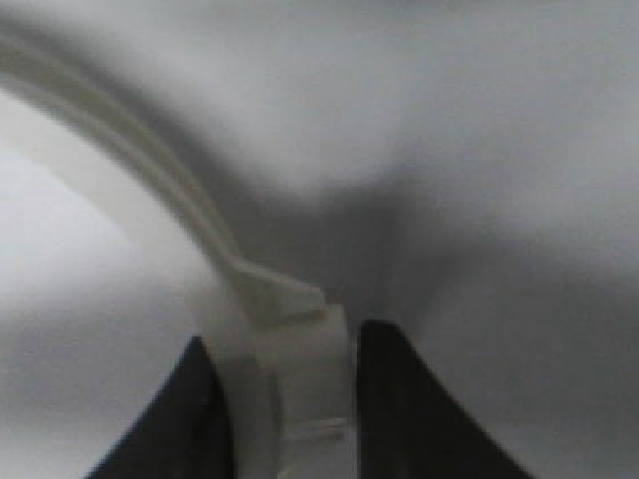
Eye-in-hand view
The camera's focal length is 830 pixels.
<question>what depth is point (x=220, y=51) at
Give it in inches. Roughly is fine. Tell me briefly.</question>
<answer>5 inches.</answer>
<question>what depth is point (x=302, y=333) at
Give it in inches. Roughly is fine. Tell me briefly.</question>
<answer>4 inches.</answer>
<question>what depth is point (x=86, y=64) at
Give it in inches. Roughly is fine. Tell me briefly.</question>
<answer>4 inches.</answer>
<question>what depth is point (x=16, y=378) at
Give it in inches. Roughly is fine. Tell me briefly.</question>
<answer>5 inches.</answer>
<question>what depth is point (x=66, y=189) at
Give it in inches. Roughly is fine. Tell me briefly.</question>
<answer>5 inches.</answer>
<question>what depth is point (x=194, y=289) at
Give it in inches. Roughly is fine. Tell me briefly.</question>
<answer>4 inches.</answer>
